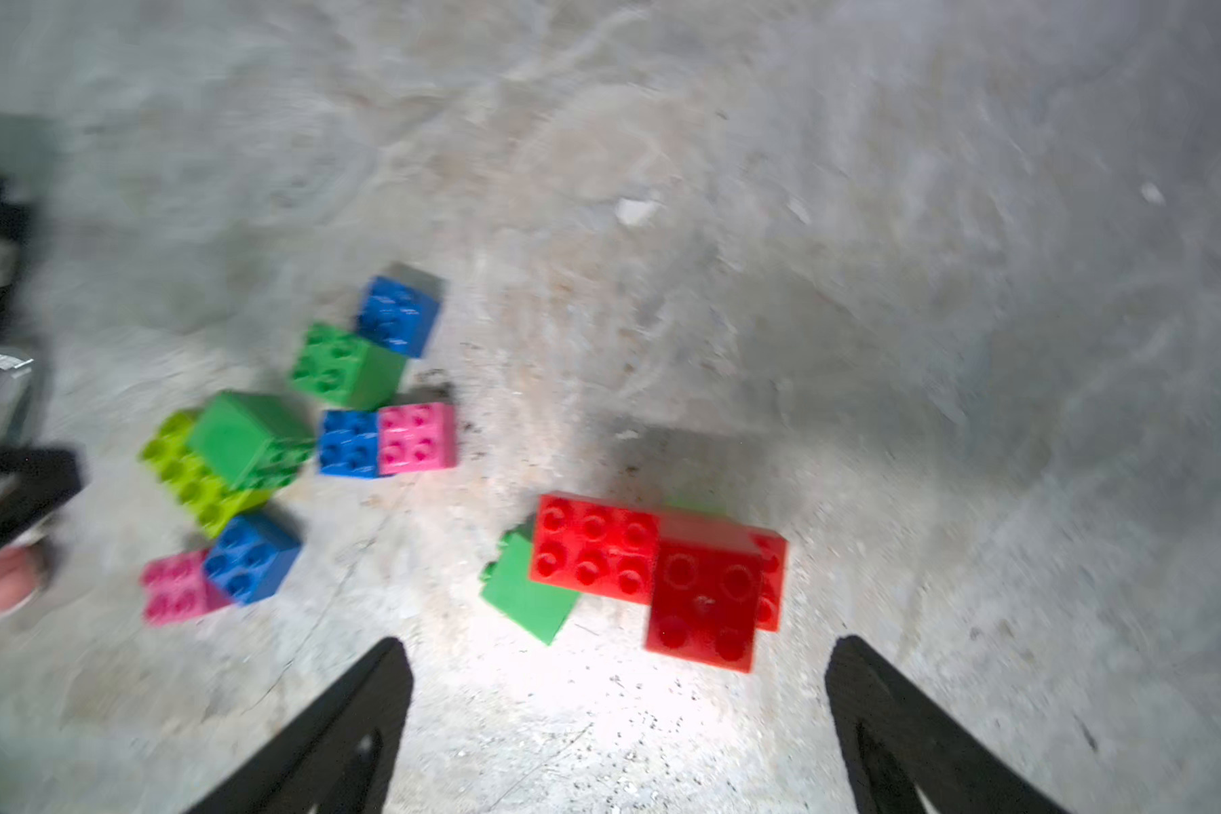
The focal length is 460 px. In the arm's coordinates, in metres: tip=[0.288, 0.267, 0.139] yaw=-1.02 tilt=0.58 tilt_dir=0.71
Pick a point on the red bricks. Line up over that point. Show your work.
Red bricks: at (593, 557)
Spot straight below the gripper: (631, 570)
Offset right in the picture ≈ -0.015 m
Offset up in the picture ≈ 0.003 m
Picture right, in the arm's axes = (cos(yaw), sin(yaw)) = (cos(-1.02), sin(-1.02)) = (0.523, -0.852)
Picture up, in the arm's axes = (-sin(yaw), cos(yaw)) = (0.852, 0.523)
Move = offset right × picture right + offset up × picture up = -0.015 × (0.523, -0.852) + 0.003 × (0.852, 0.523) = (-0.005, 0.014) m
Goal = tip + move = (0.288, 0.267) + (-0.005, 0.014) = (0.283, 0.281) m
Length of the move = √((-0.005)² + 0.014²) = 0.015 m
Lined up to begin with (within 0.02 m)? 0.015 < 0.02, so yes
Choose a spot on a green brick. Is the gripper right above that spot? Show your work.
Green brick: at (529, 598)
Spot straight below the gripper: (631, 570)
Offset right in the picture ≈ -0.046 m
Offset up in the picture ≈ -0.018 m
Picture right, in the arm's axes = (cos(yaw), sin(yaw)) = (cos(-1.02), sin(-1.02)) = (0.523, -0.852)
Picture up, in the arm's axes = (-sin(yaw), cos(yaw)) = (0.852, 0.523)
Move = offset right × picture right + offset up × picture up = -0.046 × (0.523, -0.852) + (-0.018) × (0.852, 0.523) = (-0.039, 0.030) m
Goal = tip + move = (0.288, 0.267) + (-0.039, 0.030) = (0.249, 0.297) m
Length of the move = √((-0.039)² + 0.030²) = 0.049 m
Lined up (within 0.02 m)? 0.049 ≥ 0.02, so no
